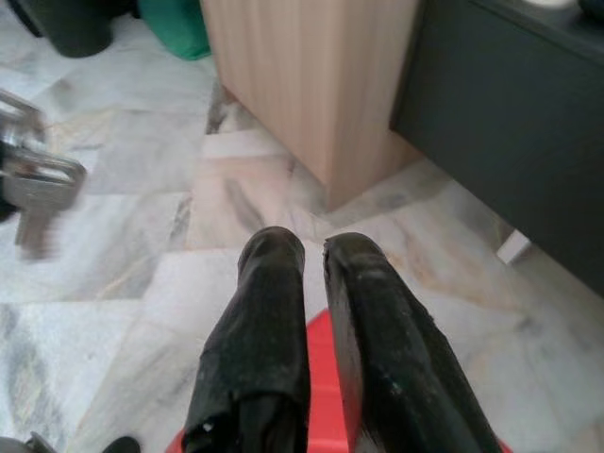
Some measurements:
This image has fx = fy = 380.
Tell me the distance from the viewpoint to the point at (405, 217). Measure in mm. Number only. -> 1012
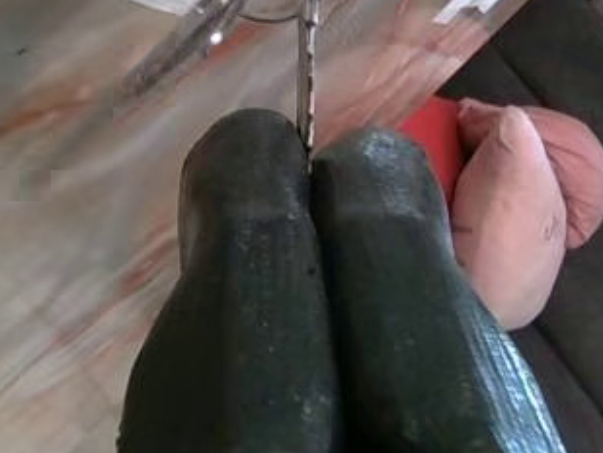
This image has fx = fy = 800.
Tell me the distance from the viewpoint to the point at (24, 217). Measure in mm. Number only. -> 181
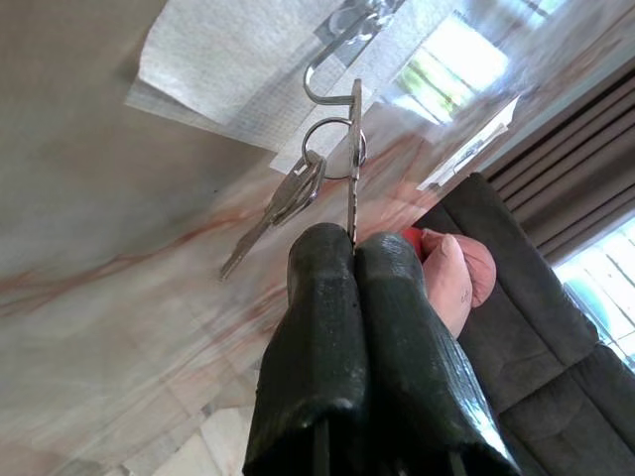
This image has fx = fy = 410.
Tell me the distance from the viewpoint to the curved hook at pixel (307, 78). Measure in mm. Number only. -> 109
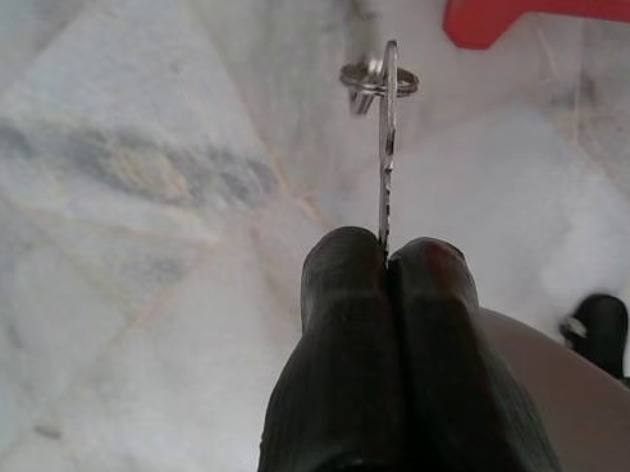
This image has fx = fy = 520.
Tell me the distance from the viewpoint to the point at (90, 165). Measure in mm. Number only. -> 666
